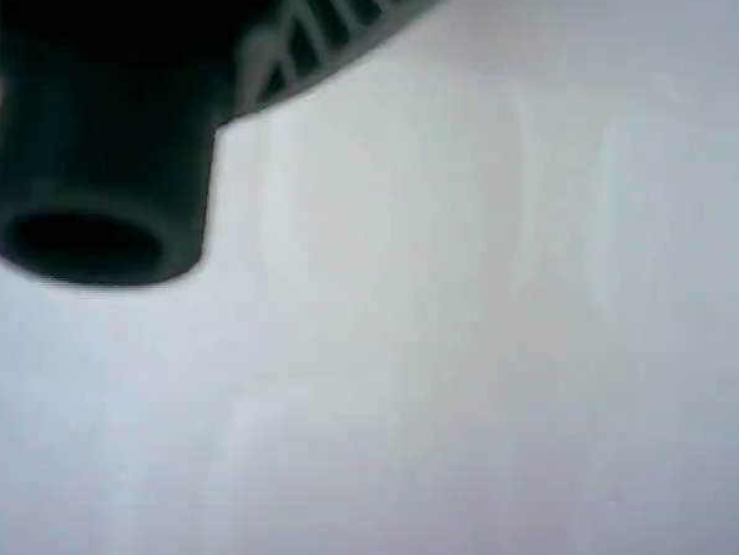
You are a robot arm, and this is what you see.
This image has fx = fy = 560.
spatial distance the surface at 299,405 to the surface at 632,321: 6 inches
